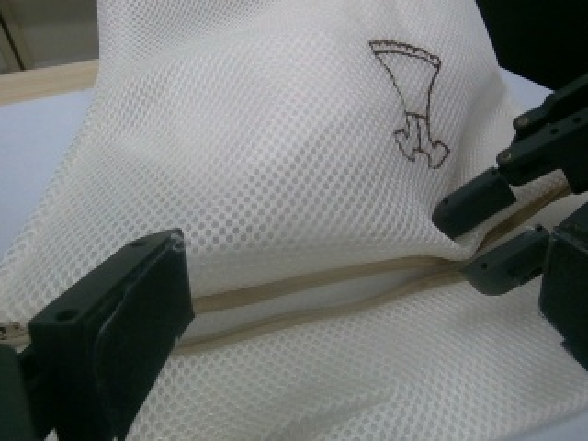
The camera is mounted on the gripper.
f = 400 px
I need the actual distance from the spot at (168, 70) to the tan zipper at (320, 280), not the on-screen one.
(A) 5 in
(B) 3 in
(A) 5 in

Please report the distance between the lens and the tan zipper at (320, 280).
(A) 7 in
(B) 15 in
(A) 7 in

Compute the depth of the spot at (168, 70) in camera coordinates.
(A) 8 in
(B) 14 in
(A) 8 in

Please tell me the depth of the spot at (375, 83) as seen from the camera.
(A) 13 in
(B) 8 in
(B) 8 in

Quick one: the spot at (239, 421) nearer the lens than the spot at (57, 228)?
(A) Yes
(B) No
(A) Yes

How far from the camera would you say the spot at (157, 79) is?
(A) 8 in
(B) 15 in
(A) 8 in

